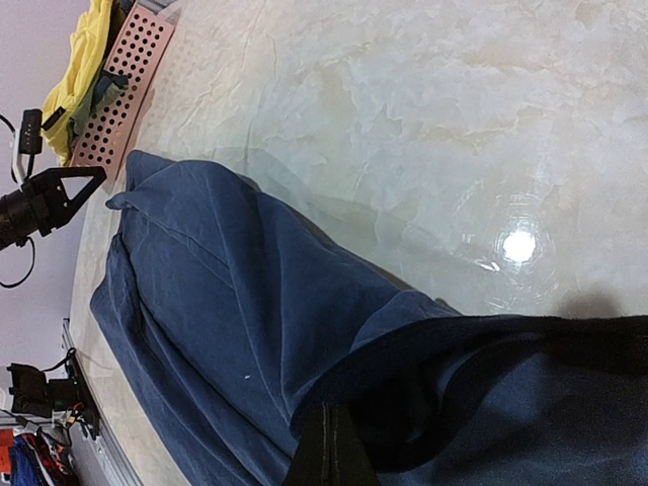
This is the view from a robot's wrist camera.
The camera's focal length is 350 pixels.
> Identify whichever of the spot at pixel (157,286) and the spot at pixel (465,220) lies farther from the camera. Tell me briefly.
The more distant is the spot at pixel (157,286).
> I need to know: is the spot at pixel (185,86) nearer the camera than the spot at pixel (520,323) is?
No.
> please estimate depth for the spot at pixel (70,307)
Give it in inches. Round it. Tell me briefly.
It's roughly 25 in from the lens.
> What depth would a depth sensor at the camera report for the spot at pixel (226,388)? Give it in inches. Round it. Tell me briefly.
It's about 10 in away.
